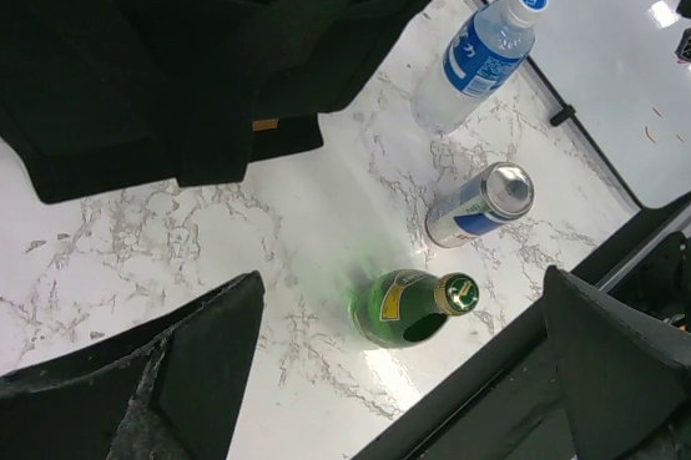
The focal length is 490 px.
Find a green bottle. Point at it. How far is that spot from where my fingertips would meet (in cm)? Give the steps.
Where the fingertips would meet: pixel (400, 283), depth ≈ 14.9 cm
Green bottle: pixel (405, 308), depth ≈ 36.9 cm
Forward = object depth − fingertip depth = 36.9 − 14.9 = 22.0 cm
Right of the fingertips ≈ 0.1 cm
Down from the fingertips ≈ 4.6 cm
Total distance = √(forward² + right² + down²) = √(22.0² + 0.1² + 4.6²) = 22.5 cm
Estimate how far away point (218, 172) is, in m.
0.298
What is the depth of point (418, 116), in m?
0.557
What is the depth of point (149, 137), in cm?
44.0
